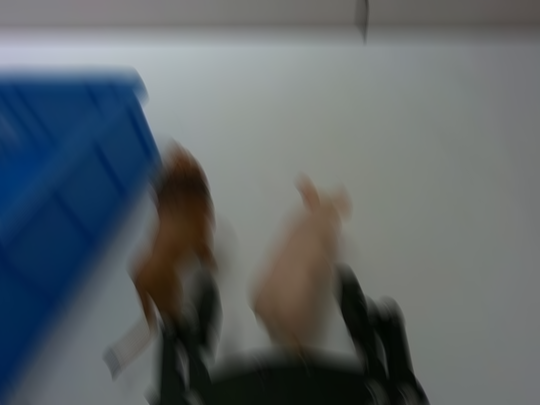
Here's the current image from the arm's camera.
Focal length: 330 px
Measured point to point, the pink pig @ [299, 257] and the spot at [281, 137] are 6.5 inches apart.
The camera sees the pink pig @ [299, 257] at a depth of 6.8 inches.
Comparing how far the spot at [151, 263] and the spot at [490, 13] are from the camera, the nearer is the spot at [151, 263].
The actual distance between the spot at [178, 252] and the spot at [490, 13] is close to 18.0 inches.
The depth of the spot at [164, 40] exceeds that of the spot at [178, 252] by 12.5 inches.
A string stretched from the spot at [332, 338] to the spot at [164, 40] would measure 19.0 inches.
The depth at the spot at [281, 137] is 12.2 inches.
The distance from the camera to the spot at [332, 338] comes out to 7.3 inches.
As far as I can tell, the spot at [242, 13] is 18.4 inches from the camera.
